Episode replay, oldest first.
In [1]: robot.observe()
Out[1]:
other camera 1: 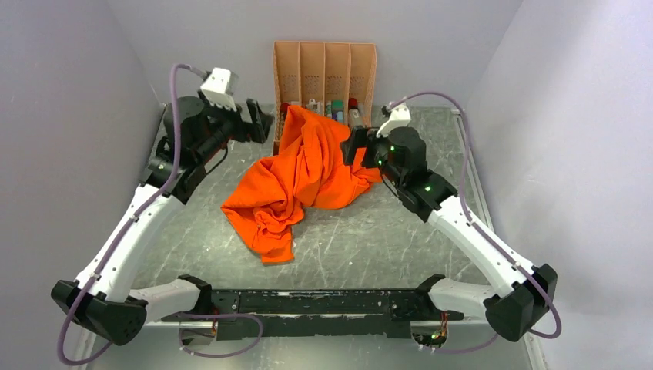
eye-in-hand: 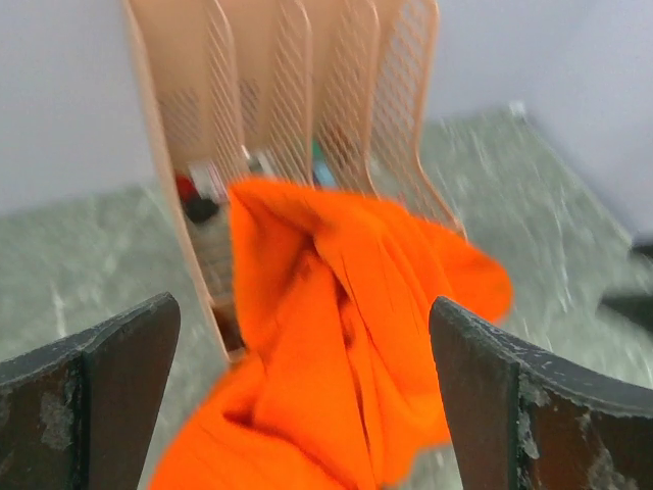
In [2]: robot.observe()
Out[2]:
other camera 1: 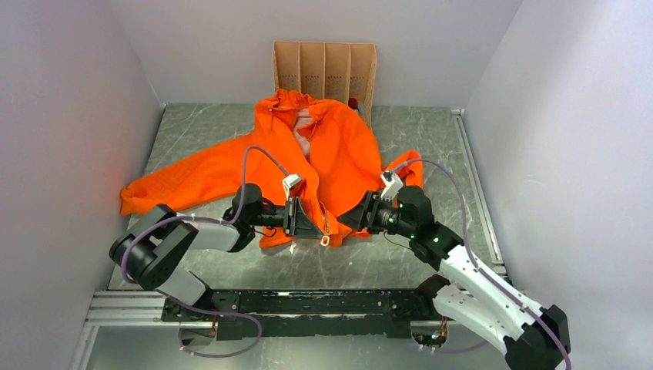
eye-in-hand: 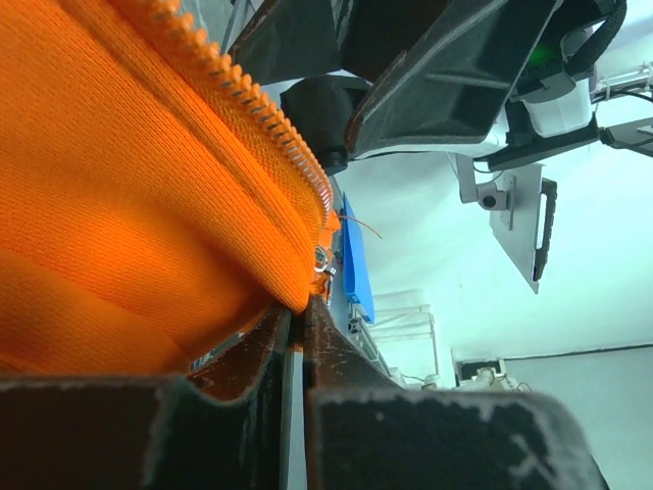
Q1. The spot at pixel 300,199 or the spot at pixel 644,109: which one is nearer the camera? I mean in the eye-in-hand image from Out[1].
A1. The spot at pixel 300,199

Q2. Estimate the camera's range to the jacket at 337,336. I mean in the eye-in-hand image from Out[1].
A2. 36.1 cm

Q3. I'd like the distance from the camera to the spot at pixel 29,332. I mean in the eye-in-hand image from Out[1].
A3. 48.5 cm

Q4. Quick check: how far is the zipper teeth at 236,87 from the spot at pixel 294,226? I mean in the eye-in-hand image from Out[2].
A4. 3.9 cm

